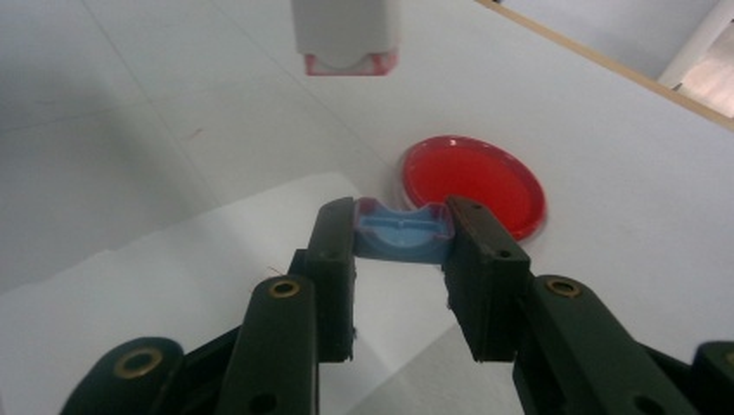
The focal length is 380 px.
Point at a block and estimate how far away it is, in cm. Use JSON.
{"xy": [347, 35], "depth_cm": 9.1}
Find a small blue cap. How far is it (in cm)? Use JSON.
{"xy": [402, 232], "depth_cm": 8.4}
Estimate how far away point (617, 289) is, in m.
0.178
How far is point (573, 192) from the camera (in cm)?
22.3
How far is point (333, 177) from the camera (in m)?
0.199
